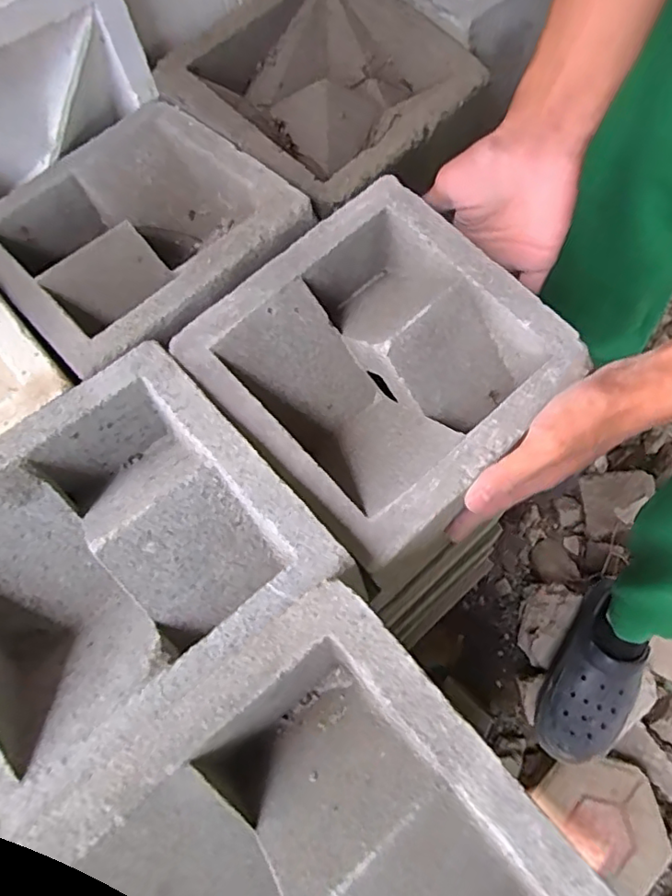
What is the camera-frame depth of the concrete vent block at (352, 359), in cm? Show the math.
Edges: (224, 297), (447, 544)
Physical size parallel to the image plane ≈ 22.5 cm
Size in pixels = √((447 − 224)² + (544 − 297)²) = 333 px
Focal length ≈ 590 px
Depth = focal length × physical size ÷ size in pixels = 590 × 22.5 ÷ 333 = 39.9 cm
